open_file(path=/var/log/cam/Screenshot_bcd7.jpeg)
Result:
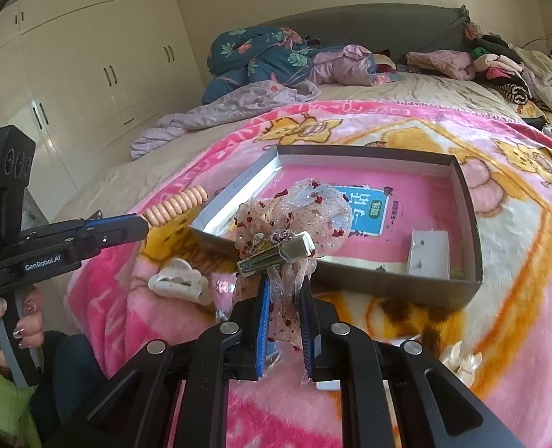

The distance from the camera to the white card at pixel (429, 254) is 19 cm.
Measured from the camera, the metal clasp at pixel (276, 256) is 12 cm away.
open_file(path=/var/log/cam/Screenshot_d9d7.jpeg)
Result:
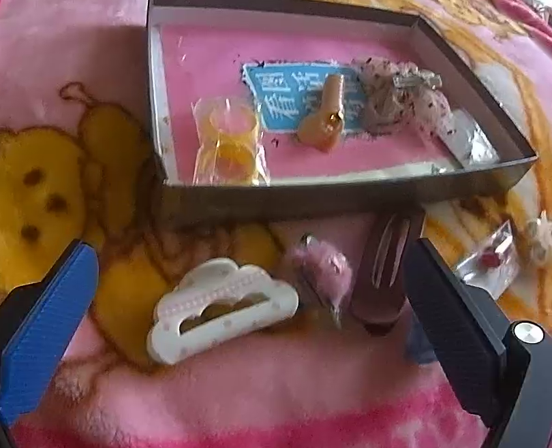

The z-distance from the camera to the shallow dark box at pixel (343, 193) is 24 cm.
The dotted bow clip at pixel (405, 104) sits 33 cm from the camera.
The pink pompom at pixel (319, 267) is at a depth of 22 cm.
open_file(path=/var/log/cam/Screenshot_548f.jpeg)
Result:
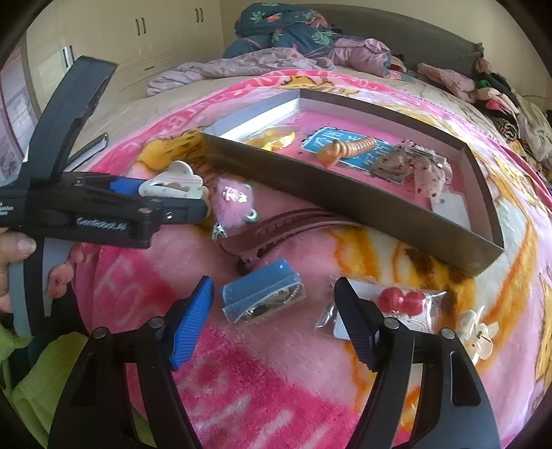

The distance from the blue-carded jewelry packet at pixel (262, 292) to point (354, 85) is 64 cm.
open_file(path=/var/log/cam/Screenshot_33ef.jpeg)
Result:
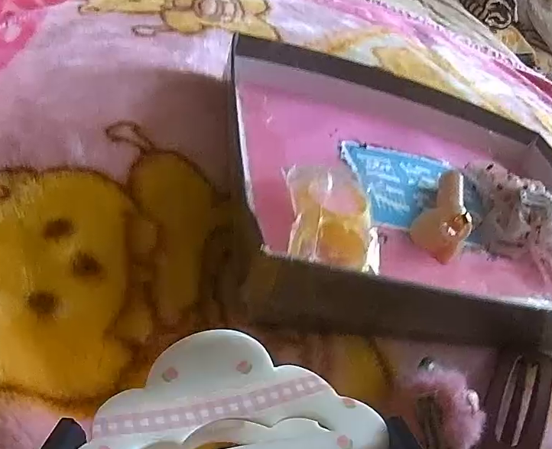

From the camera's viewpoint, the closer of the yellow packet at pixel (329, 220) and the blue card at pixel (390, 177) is the yellow packet.
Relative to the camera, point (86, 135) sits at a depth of 24 cm.
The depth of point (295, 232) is 21 cm.
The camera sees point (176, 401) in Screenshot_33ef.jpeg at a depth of 10 cm.
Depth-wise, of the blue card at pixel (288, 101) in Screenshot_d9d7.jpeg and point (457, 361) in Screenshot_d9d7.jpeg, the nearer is point (457, 361) in Screenshot_d9d7.jpeg.
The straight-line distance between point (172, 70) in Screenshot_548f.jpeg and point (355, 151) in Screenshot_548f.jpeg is 104 cm.
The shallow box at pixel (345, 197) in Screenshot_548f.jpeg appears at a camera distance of 15 cm.
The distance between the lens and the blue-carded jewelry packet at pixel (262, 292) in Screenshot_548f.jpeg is 10 cm.
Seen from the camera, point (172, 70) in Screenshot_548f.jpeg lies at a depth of 74 cm.
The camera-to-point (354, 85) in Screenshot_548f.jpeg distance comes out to 49 cm.
